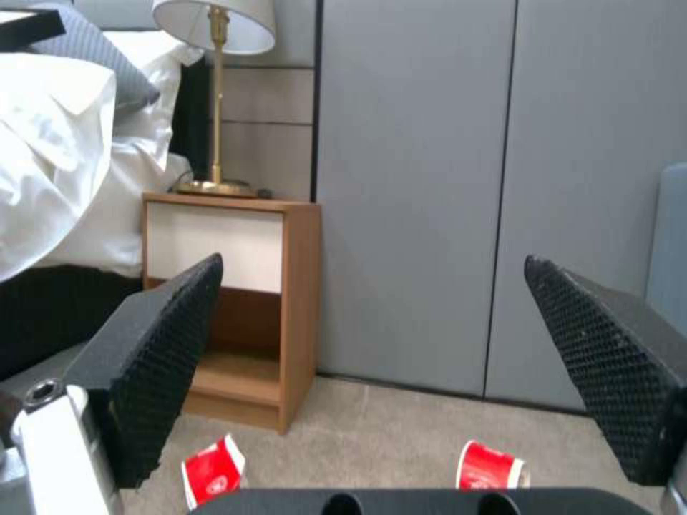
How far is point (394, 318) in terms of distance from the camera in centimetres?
113.2

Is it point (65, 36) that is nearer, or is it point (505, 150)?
point (65, 36)

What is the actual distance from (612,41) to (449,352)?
31.01 inches

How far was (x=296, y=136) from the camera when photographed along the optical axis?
3.604ft

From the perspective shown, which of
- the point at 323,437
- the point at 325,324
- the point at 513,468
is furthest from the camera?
the point at 325,324

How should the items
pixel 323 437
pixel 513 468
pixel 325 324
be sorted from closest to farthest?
pixel 513 468
pixel 323 437
pixel 325 324

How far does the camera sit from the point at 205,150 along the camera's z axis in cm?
112.6

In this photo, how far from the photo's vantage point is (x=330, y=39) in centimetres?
105.8

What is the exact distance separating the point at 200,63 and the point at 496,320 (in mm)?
1098

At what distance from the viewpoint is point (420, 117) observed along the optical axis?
1.040 meters

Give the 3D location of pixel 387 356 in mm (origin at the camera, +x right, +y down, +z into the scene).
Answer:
(149, 255, 1152)

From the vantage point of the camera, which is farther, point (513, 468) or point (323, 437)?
point (323, 437)

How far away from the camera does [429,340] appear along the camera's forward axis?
3.678ft

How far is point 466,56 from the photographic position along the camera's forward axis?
3.272 ft

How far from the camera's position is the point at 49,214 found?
22.28 inches

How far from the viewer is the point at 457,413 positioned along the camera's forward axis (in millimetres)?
1031

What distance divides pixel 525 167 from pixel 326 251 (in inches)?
24.62

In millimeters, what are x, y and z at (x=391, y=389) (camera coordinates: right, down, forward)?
(163, 335, 1147)

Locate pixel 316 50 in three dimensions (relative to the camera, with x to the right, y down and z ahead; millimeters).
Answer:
(-77, -464, 1060)

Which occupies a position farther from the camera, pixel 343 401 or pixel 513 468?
pixel 343 401

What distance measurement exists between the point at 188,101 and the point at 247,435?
77.3cm

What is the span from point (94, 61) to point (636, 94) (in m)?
1.347

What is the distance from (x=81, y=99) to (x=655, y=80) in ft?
4.365
